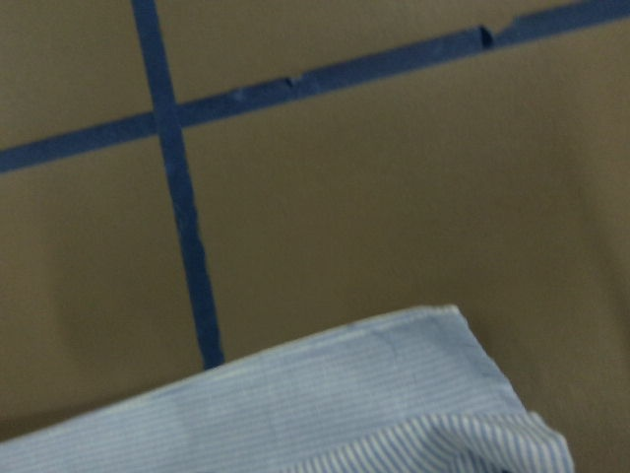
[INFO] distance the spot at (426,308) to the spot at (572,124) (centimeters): 8
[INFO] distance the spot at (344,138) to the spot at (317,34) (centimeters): 4
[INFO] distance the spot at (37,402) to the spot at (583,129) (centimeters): 24
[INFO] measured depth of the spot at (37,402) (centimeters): 19
